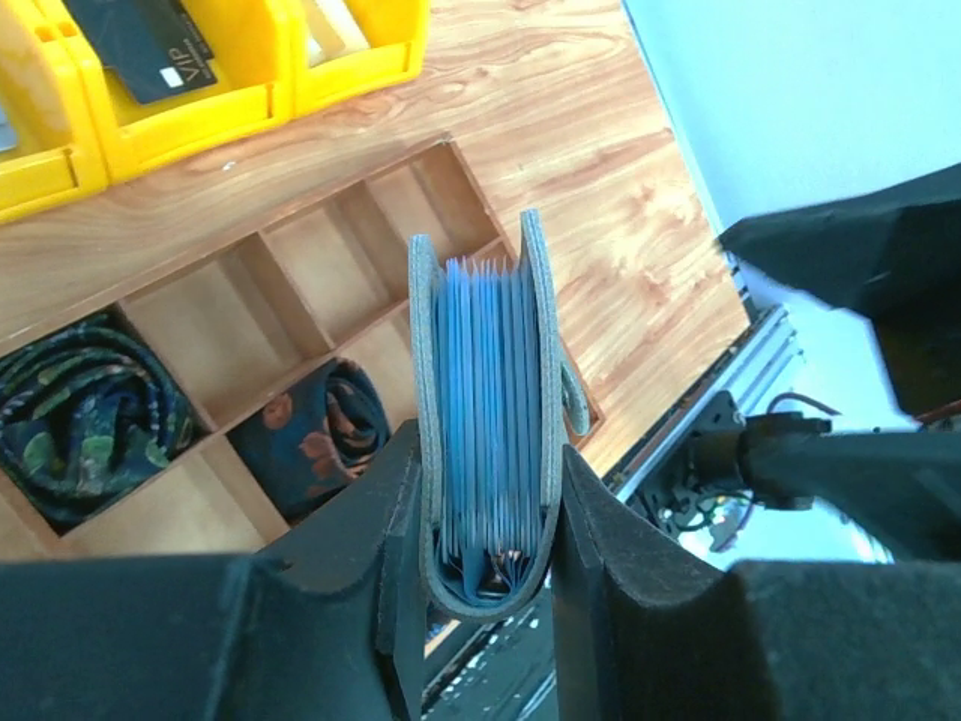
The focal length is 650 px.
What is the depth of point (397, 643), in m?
0.049
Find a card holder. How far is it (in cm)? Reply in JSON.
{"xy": [541, 362], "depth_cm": 11.6}
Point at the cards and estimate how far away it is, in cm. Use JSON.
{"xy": [485, 391], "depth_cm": 11.7}
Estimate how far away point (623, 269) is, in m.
0.657
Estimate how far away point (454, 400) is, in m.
0.118
